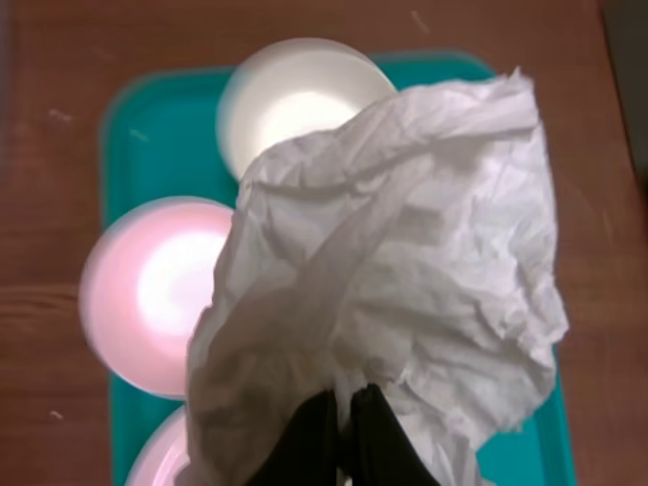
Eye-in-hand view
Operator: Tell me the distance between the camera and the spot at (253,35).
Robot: 13.7 in
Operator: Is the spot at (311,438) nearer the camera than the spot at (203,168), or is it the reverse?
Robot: the spot at (311,438)
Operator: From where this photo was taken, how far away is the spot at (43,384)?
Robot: 12.2 in
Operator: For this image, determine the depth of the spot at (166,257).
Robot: 12.2 in
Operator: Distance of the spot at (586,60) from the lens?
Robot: 13.7 in
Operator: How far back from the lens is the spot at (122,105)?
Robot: 13.0 in
